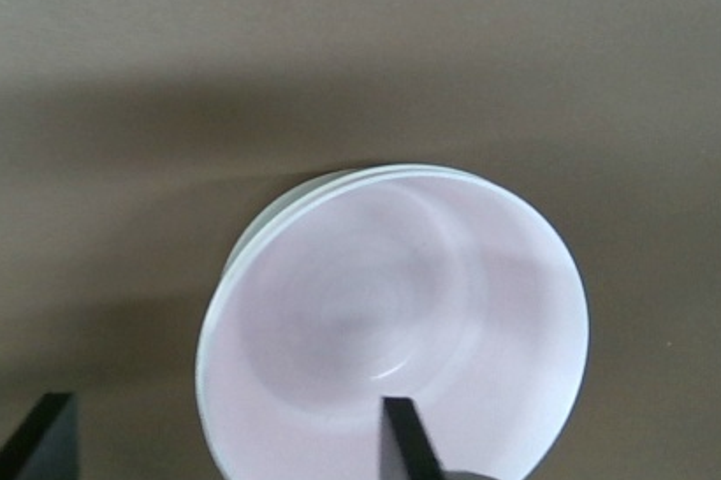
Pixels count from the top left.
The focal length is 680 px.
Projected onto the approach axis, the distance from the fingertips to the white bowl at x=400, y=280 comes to 0.080 meters.
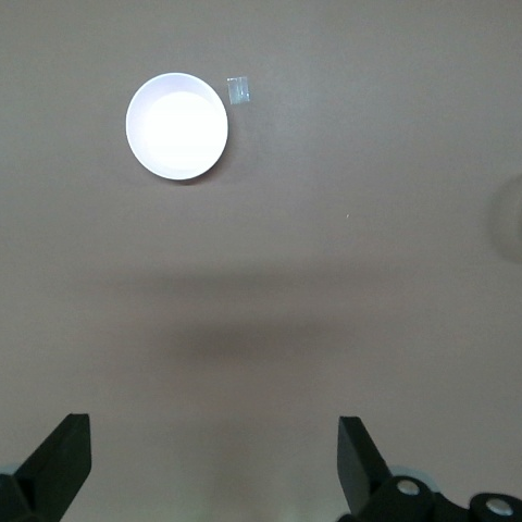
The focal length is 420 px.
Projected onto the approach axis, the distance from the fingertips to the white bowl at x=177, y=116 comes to 0.379 meters.
